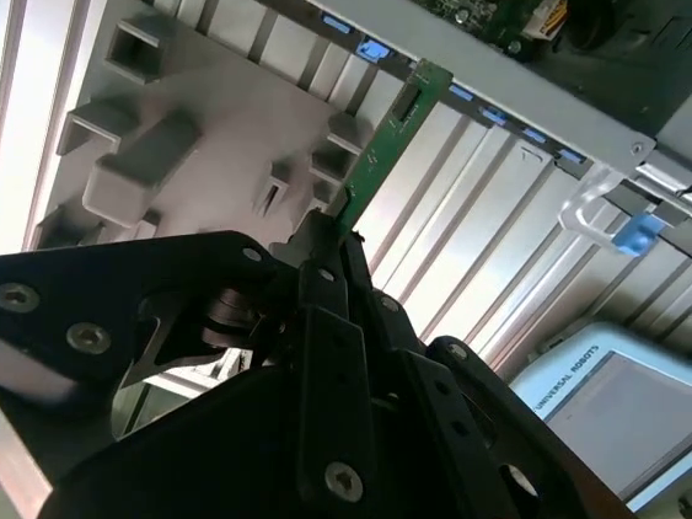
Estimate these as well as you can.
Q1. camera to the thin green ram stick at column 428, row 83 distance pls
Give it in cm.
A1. About 14.6 centimeters

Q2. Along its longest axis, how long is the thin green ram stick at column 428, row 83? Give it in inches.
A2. About 2.1 inches

